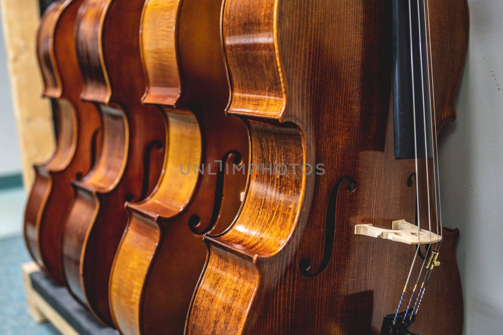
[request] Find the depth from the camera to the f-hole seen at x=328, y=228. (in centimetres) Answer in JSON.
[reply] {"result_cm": 95.7}
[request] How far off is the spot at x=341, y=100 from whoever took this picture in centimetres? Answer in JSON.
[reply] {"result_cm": 94.9}
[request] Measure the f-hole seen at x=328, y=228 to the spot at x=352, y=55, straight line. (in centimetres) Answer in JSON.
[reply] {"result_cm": 22.0}
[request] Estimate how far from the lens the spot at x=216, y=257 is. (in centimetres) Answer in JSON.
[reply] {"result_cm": 99.7}
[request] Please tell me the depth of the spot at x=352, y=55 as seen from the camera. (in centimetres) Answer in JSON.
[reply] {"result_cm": 94.8}
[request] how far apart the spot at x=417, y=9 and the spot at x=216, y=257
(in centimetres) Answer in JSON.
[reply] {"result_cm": 41.1}
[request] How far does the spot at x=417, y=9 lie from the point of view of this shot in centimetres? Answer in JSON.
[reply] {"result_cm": 95.7}
